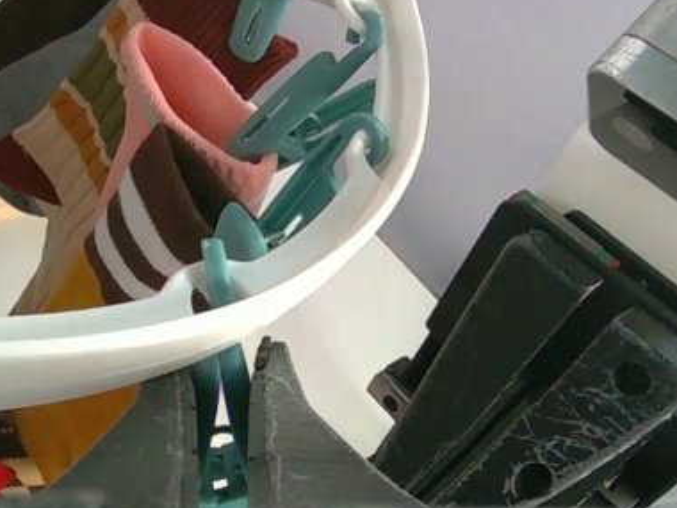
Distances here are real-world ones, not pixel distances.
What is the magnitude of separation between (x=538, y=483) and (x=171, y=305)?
0.371ft

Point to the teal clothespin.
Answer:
(225, 442)

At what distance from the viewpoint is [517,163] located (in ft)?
2.700

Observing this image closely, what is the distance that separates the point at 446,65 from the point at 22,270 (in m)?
0.464

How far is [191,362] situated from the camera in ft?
0.386

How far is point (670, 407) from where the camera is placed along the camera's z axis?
171 millimetres

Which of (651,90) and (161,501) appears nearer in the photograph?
(161,501)

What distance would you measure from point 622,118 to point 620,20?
0.606 meters

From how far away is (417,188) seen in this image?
0.889 metres

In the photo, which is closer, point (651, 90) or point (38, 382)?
point (38, 382)

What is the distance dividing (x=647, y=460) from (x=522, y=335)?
55 millimetres

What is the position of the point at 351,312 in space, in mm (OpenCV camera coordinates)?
(10, 60, 792)

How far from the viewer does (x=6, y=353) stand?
0.096m

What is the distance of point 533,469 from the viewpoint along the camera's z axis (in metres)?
0.189

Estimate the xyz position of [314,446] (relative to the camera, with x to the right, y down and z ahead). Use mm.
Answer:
(-3, 23, 92)

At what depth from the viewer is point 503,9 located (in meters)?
0.746

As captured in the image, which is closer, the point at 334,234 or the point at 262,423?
the point at 262,423

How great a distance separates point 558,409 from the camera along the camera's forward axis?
18.3 centimetres
